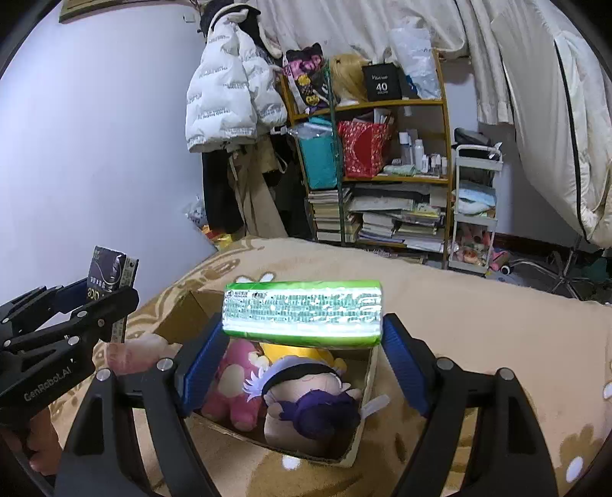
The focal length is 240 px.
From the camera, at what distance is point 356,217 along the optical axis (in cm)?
112.7

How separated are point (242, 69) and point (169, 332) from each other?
1013mm

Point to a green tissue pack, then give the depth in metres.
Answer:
[303, 314], 0.098 metres

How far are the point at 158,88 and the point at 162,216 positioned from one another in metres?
0.757

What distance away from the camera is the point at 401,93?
73.0cm

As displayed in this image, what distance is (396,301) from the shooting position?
354 mm

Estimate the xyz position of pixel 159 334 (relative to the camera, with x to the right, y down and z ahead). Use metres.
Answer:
(-0.179, 0.099, 0.238)

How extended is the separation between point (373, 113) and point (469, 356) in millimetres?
916

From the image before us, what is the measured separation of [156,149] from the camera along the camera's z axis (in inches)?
39.05

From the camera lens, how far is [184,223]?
1.218 meters

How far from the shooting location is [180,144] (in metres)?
1.085

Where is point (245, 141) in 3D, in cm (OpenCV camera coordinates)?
(-27.9, -52.1, 98.8)

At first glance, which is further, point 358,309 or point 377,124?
point 377,124

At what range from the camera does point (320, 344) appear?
9.4 centimetres

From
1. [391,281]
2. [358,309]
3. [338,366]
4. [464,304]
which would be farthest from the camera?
[391,281]

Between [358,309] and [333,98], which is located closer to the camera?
[358,309]

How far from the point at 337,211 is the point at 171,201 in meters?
0.896

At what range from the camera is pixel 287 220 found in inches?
50.21
